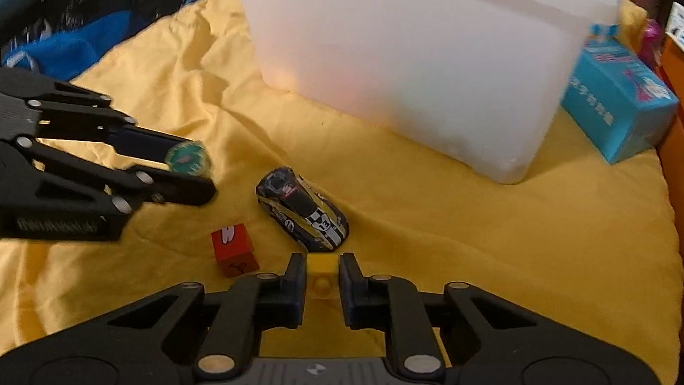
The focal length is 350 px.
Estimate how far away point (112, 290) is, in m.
0.185
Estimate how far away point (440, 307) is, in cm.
8.7
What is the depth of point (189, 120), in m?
0.279
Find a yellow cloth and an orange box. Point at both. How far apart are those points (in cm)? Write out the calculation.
Yellow cloth: pixel (578, 242), depth ≈ 17.4 cm
Orange box: pixel (232, 246), depth ≈ 18.1 cm
Gap across the image ≈ 20.8 cm
Depth gap = 18.1 - 17.4 = 0.7 cm
Straight-line distance = sqrt(gap across the image^2 + depth gap^2) = sqrt(20.8^2 + 0.7^2) = 20.8 cm
